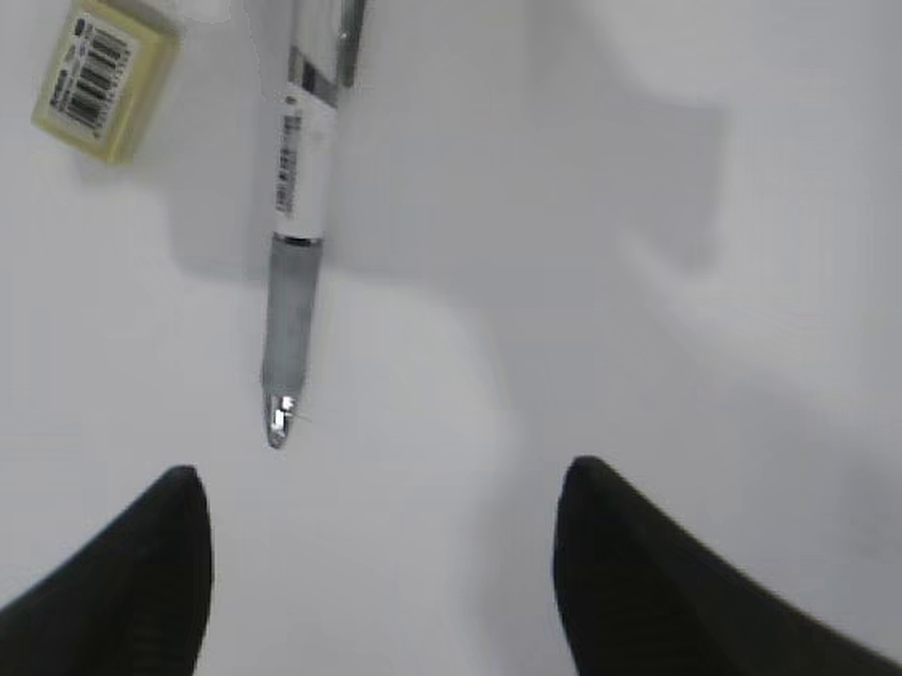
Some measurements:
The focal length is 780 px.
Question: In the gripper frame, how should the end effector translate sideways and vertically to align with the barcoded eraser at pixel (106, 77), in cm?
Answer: left by 5.8 centimetres / up by 5.7 centimetres

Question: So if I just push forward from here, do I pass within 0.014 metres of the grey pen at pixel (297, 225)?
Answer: no

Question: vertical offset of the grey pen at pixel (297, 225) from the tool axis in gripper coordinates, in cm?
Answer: up by 2.6 centimetres

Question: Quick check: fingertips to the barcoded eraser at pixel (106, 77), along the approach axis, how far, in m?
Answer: 0.082 metres

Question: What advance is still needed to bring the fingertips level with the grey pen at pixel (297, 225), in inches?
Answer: 2.9 inches

